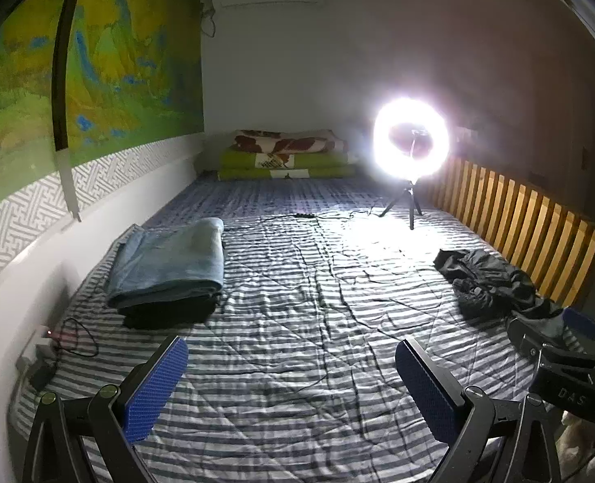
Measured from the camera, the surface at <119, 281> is 42 cm away.
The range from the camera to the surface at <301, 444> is 26 cm.
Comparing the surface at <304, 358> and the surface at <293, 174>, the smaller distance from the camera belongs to the surface at <304, 358>.
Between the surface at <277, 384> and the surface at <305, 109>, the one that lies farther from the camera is the surface at <305, 109>.
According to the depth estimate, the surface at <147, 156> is 95 cm from the camera.
